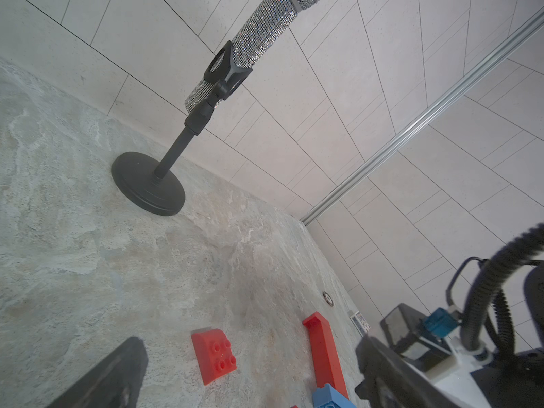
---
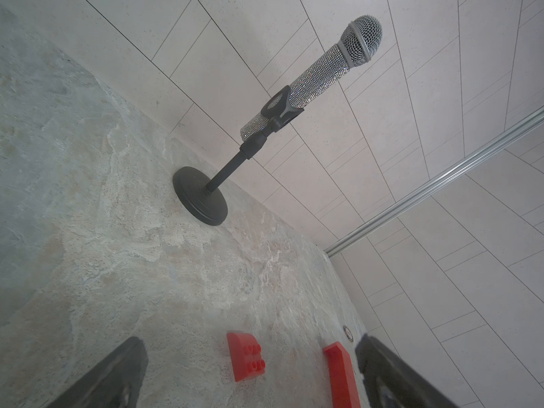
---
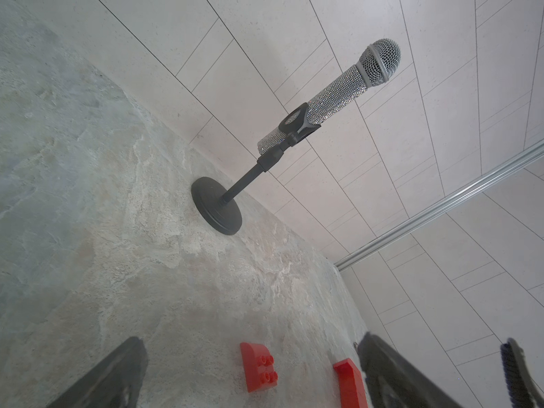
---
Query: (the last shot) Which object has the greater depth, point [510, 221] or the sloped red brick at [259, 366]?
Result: point [510, 221]
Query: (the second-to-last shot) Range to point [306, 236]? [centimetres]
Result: 83.7 cm
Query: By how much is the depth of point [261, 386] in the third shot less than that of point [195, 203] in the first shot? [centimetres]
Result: 16.8 cm
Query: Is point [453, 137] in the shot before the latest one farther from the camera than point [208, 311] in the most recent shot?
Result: yes
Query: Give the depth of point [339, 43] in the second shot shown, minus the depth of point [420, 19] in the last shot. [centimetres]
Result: -17.0 cm
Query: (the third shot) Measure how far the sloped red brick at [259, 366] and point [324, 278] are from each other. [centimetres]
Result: 45.5 cm
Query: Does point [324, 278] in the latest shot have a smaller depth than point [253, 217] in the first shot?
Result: no
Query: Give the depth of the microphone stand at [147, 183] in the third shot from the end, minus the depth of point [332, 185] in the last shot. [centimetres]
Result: -36.4 cm
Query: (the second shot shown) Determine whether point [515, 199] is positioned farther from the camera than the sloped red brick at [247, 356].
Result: yes
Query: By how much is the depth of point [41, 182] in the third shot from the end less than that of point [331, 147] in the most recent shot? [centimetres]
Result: 38.1 cm
